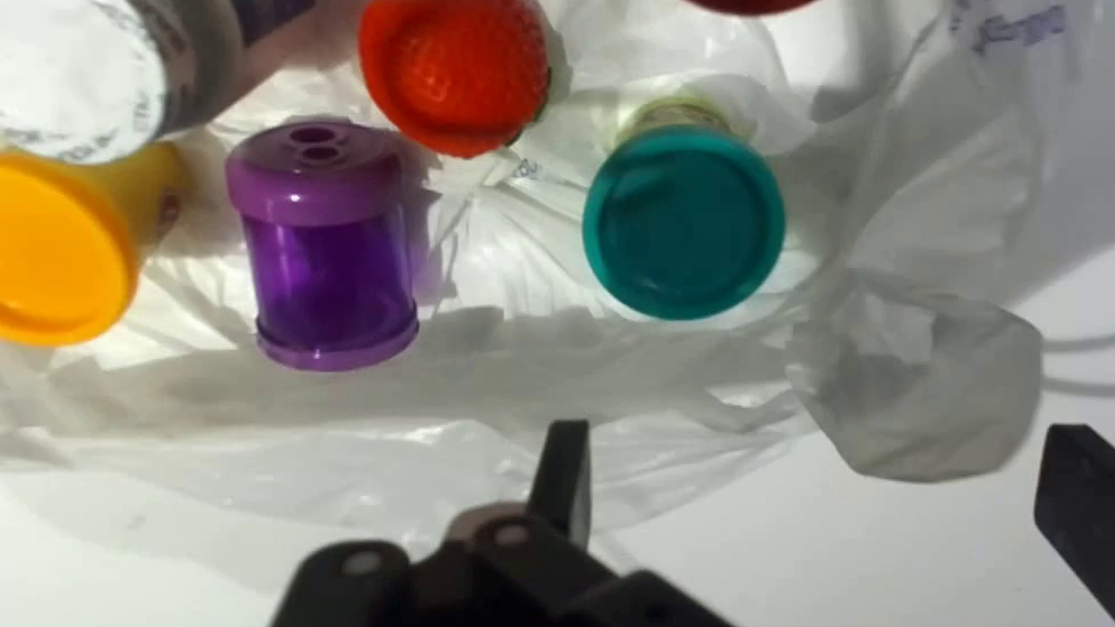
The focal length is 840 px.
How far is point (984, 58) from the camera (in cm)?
18.5
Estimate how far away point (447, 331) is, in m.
0.28
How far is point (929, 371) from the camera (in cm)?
19.4
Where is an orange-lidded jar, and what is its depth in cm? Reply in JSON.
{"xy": [26, 251], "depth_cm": 20.6}
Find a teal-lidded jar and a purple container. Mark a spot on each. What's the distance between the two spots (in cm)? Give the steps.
Teal-lidded jar: at (683, 222), depth ≈ 20.6 cm
Purple container: at (326, 251), depth ≈ 22.2 cm
Gap across the image ≈ 9.5 cm
Depth gap = 22.2 - 20.6 = 1.6 cm
Distance = √(gap across the image² + depth gap²) = √(9.5² + 1.6²) = 9.6 cm
